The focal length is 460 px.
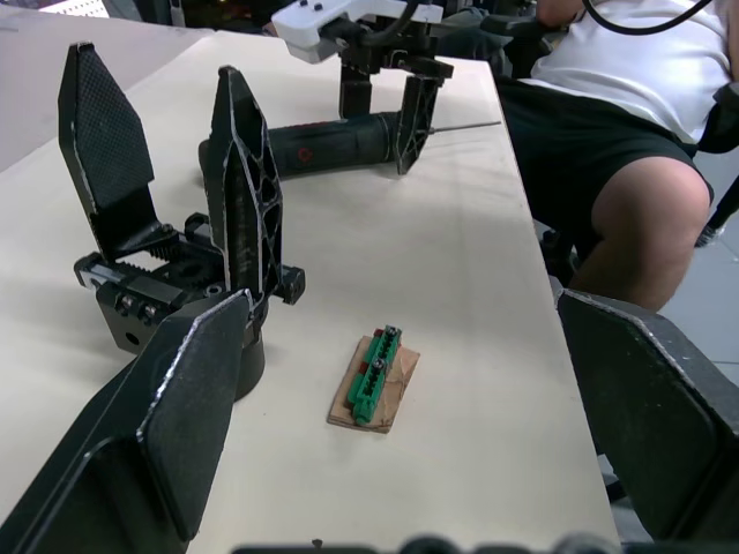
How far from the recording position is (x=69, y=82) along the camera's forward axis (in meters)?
0.132

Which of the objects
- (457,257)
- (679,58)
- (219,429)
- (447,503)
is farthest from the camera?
(679,58)

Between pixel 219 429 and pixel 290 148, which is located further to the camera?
pixel 290 148

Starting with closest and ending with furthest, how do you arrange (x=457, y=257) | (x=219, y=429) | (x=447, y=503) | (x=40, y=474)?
(x=40, y=474)
(x=219, y=429)
(x=447, y=503)
(x=457, y=257)

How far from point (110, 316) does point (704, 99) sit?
105.0 cm

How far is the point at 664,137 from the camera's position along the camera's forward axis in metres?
0.790

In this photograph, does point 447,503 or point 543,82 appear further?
point 543,82

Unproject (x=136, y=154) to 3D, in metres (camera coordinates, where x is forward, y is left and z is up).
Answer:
(0.163, 0.084, 0.042)

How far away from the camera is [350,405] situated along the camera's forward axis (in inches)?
7.82

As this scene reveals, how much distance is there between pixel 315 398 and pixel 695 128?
0.987m

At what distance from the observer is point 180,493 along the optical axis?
0.219 feet

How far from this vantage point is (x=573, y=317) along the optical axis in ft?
0.313

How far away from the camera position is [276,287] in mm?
169

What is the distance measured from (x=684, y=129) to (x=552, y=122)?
249mm

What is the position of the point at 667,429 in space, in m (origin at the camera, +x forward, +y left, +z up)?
(0.067, -0.045, -0.024)

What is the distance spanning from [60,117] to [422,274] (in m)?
0.195

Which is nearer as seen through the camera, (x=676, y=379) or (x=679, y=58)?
(x=676, y=379)

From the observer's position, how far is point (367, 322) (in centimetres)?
24.4

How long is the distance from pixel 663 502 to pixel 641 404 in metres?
0.014

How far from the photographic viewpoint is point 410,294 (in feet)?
0.859

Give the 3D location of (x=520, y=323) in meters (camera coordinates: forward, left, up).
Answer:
(0.248, -0.083, -0.029)

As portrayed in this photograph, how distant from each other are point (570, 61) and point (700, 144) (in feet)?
1.011

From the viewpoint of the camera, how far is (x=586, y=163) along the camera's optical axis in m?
0.780
